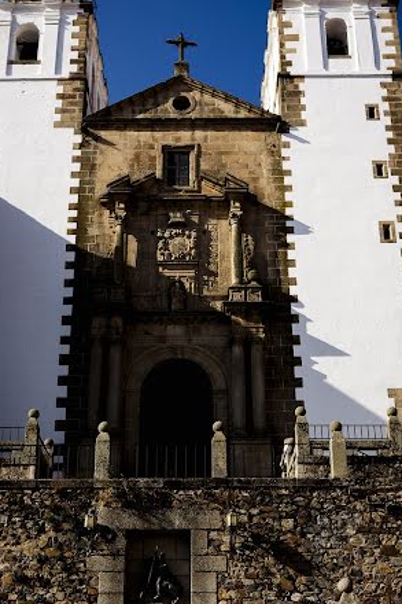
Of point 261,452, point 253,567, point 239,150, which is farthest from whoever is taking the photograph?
point 239,150

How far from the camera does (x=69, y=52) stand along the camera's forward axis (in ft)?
80.6

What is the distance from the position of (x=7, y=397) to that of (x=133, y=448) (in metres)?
2.72

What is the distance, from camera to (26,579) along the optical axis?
49.6 ft

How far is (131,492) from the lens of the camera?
1598 cm

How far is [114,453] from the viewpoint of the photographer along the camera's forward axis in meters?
19.6

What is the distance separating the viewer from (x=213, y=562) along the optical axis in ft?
50.5

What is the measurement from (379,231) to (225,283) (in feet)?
11.8

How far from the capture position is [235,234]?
71.2 feet

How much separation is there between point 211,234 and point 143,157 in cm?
259

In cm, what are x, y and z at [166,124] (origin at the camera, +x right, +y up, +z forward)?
(-79, 409, 2339)

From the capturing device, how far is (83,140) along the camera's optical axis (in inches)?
913

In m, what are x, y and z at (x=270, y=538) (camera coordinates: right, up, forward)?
(1.09, -3.67, 15.64)

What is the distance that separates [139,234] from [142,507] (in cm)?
773

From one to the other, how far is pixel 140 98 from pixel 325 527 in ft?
38.8

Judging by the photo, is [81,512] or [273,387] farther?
[273,387]

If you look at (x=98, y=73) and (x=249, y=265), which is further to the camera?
(x=98, y=73)

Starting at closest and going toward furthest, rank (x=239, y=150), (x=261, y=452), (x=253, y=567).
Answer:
(x=253, y=567) < (x=261, y=452) < (x=239, y=150)

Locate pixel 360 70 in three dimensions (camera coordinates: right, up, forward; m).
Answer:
(3.79, 5.51, 24.29)

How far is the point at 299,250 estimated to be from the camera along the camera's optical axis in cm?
2184

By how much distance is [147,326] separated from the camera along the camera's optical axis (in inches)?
828

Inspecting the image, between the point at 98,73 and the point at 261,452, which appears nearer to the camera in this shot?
the point at 261,452

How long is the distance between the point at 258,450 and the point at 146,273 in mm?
4603
